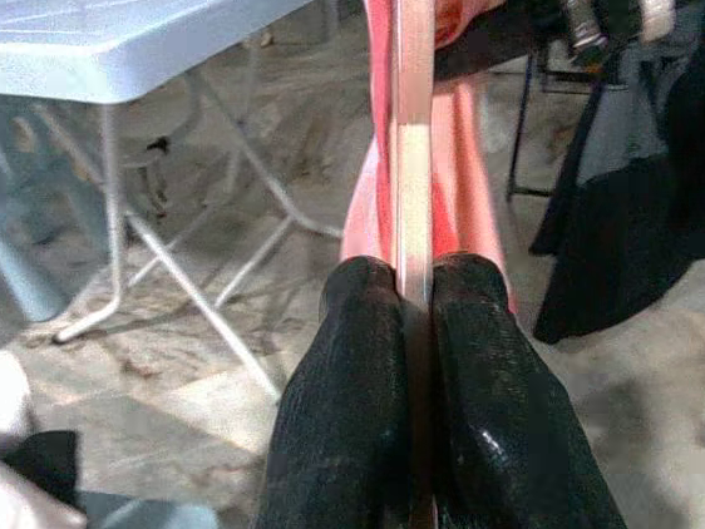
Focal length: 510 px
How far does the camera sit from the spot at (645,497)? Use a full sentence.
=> The distance between the lens and the spot at (645,497) is 31.9 inches.
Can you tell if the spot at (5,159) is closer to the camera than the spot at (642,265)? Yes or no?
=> no
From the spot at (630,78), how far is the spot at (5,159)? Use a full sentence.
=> Going straight from the spot at (630,78) to the spot at (5,159) covers 46.4 inches.
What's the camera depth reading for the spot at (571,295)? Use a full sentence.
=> The picture puts the spot at (571,295) at a depth of 36.1 inches.
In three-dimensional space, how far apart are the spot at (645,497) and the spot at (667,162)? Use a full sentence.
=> The spot at (645,497) and the spot at (667,162) are 21.4 inches apart.
